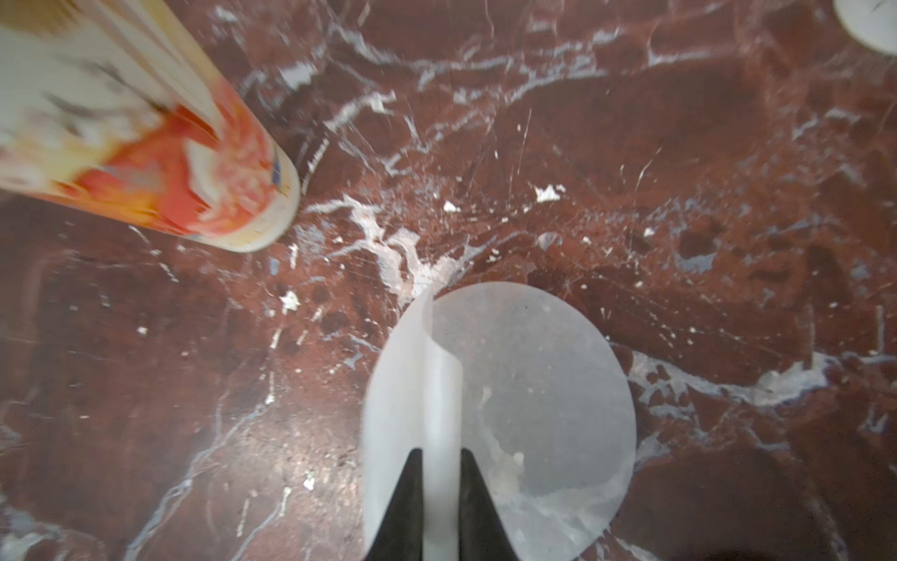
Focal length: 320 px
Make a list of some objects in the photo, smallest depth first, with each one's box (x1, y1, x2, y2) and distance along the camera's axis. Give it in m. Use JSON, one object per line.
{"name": "orange floral canister", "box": [0, 0, 300, 252], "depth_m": 0.080}
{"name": "white round object", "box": [432, 282, 636, 561], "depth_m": 0.147}

